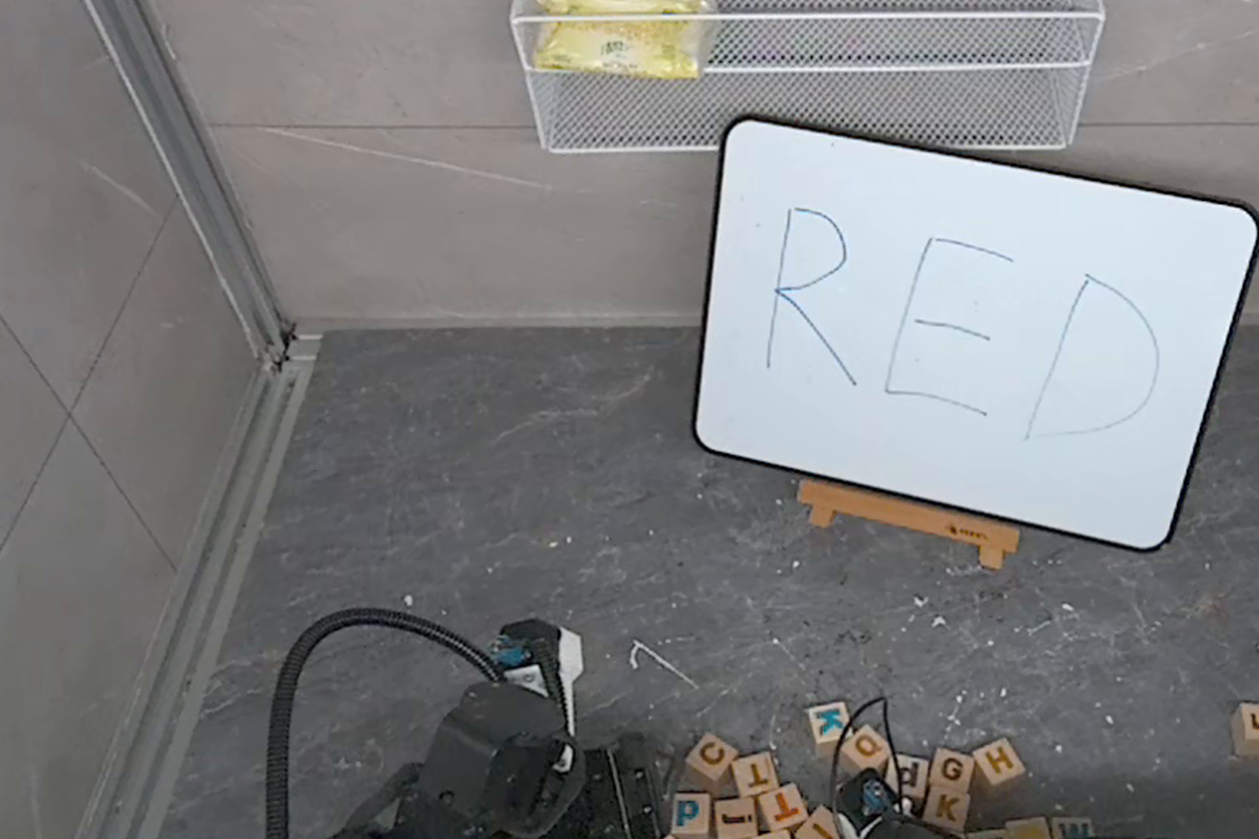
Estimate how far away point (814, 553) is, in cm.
105.9
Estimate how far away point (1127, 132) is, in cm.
109.8
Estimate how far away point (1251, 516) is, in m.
1.09
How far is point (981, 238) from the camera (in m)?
0.93
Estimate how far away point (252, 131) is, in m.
1.10
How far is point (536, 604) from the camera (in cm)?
103.2
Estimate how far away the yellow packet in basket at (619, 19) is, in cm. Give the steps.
Edges: (536, 19), (702, 19)
Actual span ≈ 12.3 cm
Span in pixels = 702 − 536 = 166 px
Focal length ≈ 1200 px
Depth = focal length × actual span / span in pixels = 1200 × 12.3 / 166 = 88.9 cm
